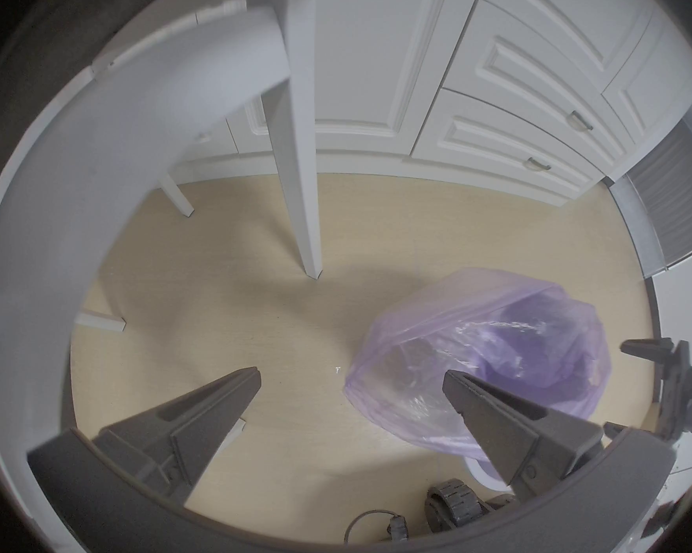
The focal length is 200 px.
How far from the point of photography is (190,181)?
44.9 cm

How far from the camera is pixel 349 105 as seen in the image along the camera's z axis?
31.0cm

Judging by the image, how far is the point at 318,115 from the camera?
329mm

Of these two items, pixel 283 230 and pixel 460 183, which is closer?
pixel 283 230

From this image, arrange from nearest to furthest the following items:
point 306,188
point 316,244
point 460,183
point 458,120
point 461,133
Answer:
point 306,188
point 316,244
point 458,120
point 461,133
point 460,183

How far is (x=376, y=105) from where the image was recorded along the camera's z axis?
1.016 feet

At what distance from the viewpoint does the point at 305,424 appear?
0.32m

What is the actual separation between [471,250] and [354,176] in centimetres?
35.8

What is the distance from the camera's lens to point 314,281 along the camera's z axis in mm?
406

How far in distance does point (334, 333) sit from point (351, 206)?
0.29 metres

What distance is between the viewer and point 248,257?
409 mm

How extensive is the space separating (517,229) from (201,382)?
91.6cm

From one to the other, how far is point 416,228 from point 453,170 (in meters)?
0.21

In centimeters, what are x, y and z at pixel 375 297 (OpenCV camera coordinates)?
(5.9, 4.3, 40.7)

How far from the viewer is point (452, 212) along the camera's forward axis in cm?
49.6

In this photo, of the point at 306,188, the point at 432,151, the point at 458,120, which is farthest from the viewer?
the point at 432,151

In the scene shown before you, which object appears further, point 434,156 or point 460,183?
point 460,183

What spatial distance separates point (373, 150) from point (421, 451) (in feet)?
2.14

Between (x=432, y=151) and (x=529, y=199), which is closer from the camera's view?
(x=432, y=151)

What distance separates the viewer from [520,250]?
1.595 ft

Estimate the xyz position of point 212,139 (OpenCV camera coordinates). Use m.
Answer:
(-0.291, -0.293, 0.339)

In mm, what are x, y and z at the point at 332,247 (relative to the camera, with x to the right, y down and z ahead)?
(-29, -63, 433)

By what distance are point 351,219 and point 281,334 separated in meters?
0.29
